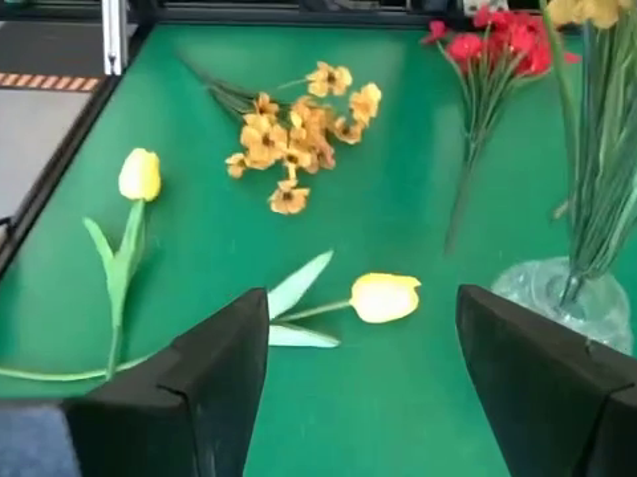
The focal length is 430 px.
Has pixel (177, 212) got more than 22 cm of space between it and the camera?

Yep.

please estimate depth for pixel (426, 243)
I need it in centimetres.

Its depth is about 34.6 cm.

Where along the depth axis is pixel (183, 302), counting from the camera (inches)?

Somewhere near 12.7 in.

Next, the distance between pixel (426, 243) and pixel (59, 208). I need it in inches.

They're about 12.7 in apart.

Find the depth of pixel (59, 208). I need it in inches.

Looks like 15.0 in.

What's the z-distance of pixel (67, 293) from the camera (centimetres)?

Pixel (67, 293) sits about 33.0 cm away.

